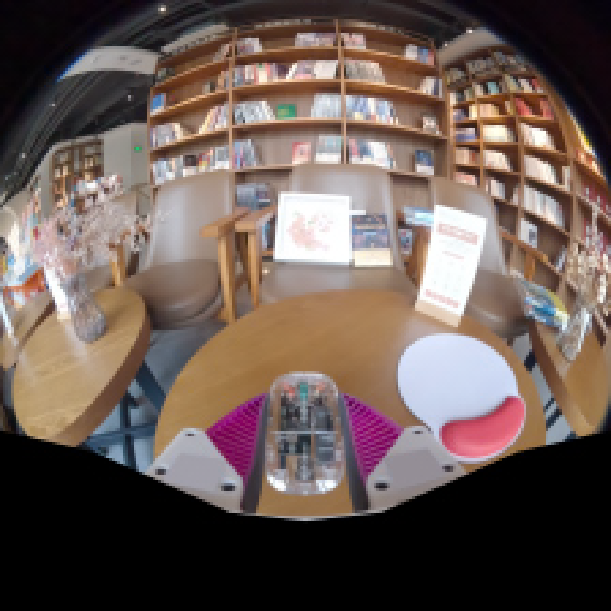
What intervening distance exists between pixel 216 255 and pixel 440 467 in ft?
3.620

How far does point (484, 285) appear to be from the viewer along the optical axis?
788 mm

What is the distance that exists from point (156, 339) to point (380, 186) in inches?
55.49

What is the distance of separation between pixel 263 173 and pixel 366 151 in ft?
2.997

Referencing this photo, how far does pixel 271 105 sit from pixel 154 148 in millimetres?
1130

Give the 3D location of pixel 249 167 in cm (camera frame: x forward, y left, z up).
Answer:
(165.8, 45.2, 110.0)

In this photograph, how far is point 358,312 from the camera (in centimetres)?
46.4

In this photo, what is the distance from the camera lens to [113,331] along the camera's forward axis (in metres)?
0.392

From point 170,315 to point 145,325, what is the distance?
0.864 ft

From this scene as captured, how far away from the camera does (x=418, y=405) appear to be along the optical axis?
0.271 metres

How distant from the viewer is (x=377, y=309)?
1.539 feet

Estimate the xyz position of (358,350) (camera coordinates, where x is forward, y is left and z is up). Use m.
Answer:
(0.372, -0.085, -0.073)

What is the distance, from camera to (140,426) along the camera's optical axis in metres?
0.584

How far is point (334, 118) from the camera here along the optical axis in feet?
4.507

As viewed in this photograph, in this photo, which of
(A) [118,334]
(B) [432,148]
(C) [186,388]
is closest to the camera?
(C) [186,388]

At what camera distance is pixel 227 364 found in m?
0.346

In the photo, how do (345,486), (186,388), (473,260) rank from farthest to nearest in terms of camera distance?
(473,260), (186,388), (345,486)

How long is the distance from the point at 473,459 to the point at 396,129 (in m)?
2.096

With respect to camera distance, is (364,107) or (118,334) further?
(364,107)

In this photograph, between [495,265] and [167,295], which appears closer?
[167,295]

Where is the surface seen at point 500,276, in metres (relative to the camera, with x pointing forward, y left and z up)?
(0.875, -0.963, 0.137)

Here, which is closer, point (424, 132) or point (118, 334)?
point (118, 334)

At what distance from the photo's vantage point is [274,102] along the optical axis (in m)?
1.496
